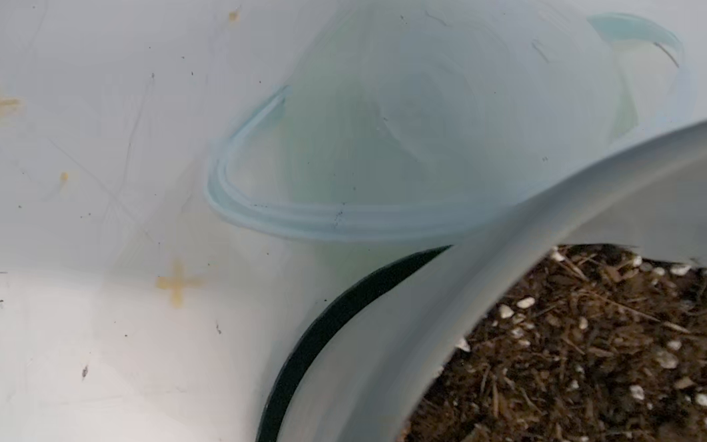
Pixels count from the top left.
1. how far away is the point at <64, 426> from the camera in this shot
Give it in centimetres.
19.5 cm
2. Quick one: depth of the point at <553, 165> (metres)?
0.275 m
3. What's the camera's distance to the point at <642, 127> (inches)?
11.4 in
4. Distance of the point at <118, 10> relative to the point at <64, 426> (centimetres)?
21.2 cm
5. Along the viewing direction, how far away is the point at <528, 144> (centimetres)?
27.5 cm
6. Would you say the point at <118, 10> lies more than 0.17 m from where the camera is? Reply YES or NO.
YES
